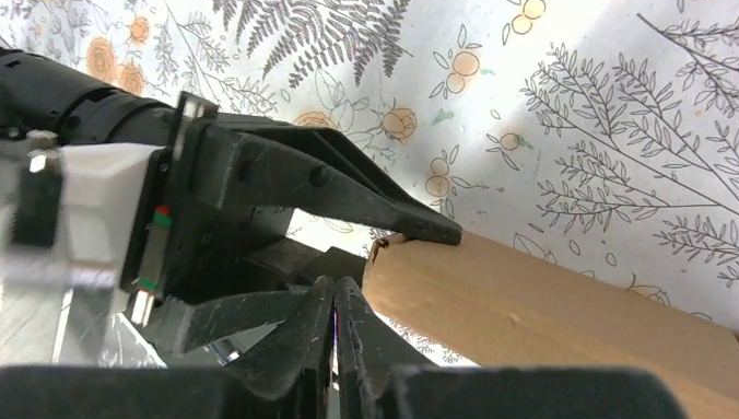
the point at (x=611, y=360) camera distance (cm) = 15.0
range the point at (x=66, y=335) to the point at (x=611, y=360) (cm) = 15.2
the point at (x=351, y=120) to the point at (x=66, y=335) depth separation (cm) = 17.3
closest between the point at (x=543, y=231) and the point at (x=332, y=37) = point at (x=543, y=231)
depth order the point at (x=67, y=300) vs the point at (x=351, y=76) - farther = point at (x=351, y=76)
